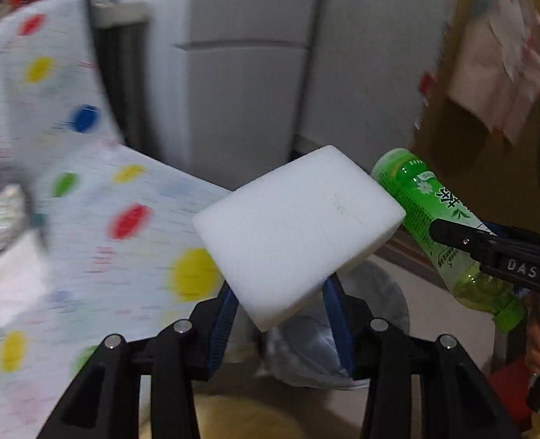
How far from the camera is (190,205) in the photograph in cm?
22.4

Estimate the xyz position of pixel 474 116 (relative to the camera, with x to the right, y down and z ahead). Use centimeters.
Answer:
(62.3, -32.2, 49.1)

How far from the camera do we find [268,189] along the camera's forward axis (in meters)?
0.140

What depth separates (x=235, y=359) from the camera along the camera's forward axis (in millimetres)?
214

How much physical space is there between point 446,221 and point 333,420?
22.44 inches

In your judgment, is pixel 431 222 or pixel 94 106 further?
pixel 94 106

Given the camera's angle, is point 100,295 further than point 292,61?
No

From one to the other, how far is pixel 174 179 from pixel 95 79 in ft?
0.825

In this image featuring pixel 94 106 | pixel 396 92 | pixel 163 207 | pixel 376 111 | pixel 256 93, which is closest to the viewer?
pixel 163 207

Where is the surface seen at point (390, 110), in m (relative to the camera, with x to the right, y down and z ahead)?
(0.425, -0.393, 0.721)

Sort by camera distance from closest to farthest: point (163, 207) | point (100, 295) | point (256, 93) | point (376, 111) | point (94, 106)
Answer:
point (100, 295), point (163, 207), point (94, 106), point (256, 93), point (376, 111)

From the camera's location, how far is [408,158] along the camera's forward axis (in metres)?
0.202

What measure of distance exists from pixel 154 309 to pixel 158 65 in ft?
1.703

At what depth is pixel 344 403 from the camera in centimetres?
46.2

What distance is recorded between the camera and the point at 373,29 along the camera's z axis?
0.580 meters

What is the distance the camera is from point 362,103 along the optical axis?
0.769 m

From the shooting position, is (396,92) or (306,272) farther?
(396,92)

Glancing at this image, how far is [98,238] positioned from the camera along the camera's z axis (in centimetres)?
18.9

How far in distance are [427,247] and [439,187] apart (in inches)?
2.21

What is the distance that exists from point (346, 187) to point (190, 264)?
12.8 centimetres

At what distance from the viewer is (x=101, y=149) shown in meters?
0.308

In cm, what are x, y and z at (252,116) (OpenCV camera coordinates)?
(-5.3, -29.4, 64.5)

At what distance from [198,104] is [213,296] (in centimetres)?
43.9
